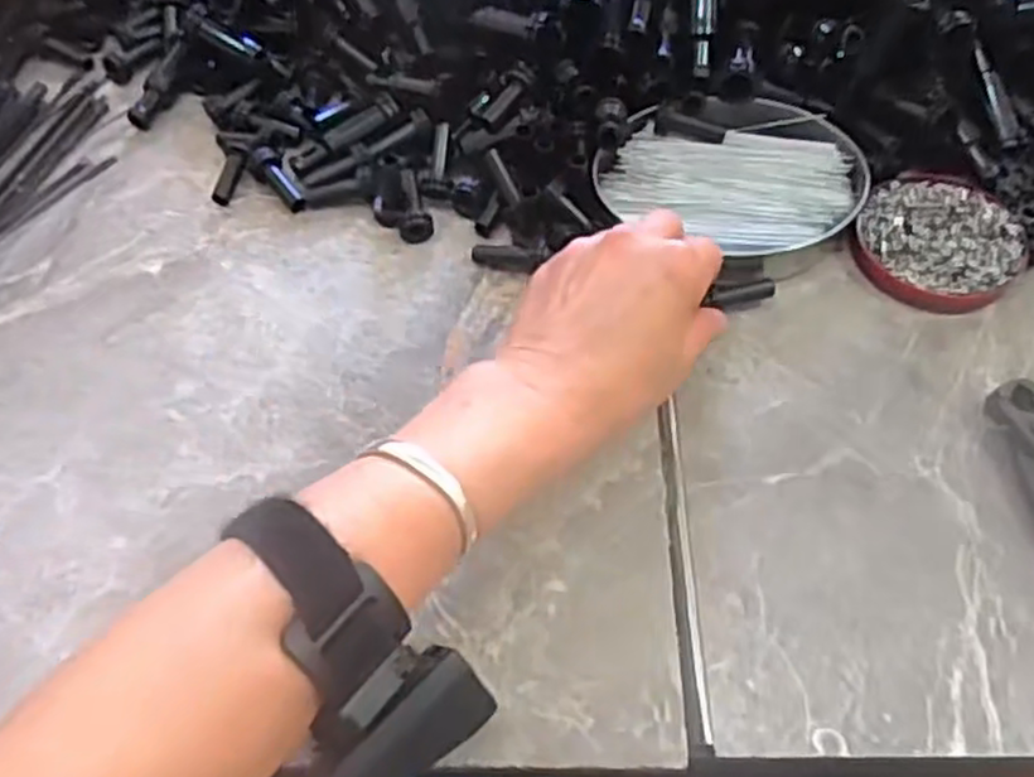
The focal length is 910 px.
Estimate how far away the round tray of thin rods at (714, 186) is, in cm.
47.6
